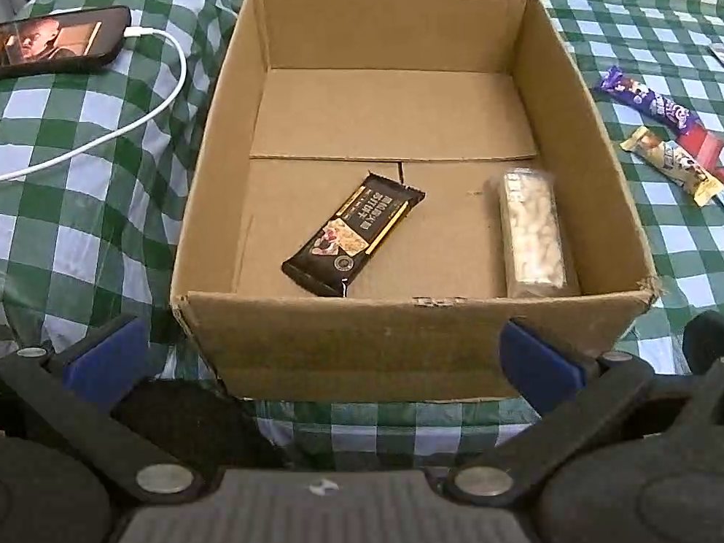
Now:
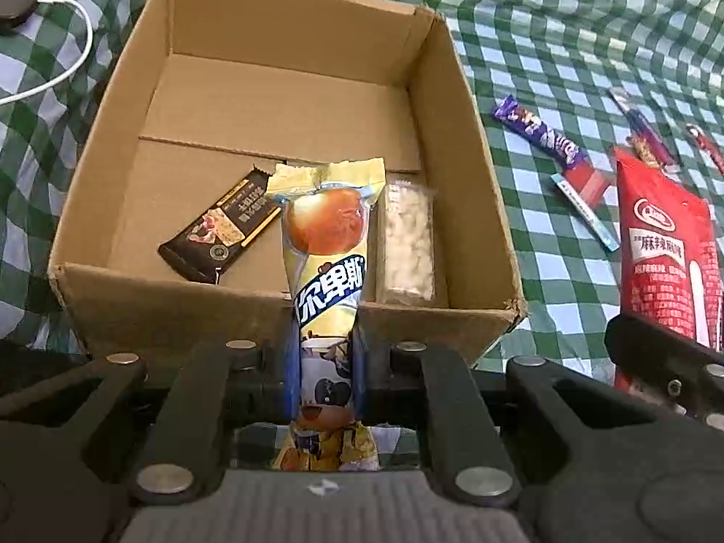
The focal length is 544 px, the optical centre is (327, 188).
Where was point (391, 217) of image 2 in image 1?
[514, 207]
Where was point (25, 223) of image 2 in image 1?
[142, 256]
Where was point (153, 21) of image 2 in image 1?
[246, 40]
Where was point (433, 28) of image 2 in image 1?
[528, 8]
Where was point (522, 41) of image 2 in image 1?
[616, 9]
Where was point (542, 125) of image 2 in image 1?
[649, 93]
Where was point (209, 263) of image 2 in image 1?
[335, 276]
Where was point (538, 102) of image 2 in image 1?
[642, 69]
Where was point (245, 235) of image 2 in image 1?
[368, 242]
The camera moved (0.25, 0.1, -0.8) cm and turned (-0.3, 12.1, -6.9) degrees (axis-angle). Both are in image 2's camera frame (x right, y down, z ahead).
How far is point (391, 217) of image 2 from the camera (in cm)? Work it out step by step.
Same point in image 1: (514, 207)
Lens distortion: too large to triangulate
Depth by eye ≈ 43.3 cm
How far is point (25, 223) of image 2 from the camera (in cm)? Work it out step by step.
Same point in image 1: (142, 256)
Lens distortion: too large to triangulate
Depth by eye ≈ 35.5 cm
